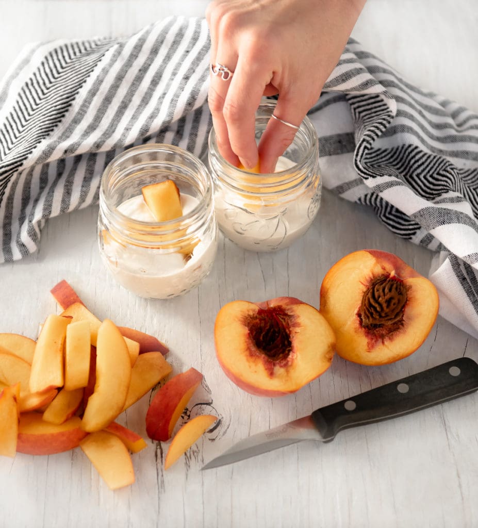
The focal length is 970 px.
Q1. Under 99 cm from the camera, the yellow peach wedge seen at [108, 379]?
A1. Yep.

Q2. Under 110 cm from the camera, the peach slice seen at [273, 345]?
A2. Yep.

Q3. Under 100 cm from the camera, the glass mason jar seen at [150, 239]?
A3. Yep.

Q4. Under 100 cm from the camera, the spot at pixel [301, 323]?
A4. Yep.

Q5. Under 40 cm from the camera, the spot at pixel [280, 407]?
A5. Nope.

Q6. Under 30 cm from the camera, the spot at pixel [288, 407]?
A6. Nope.

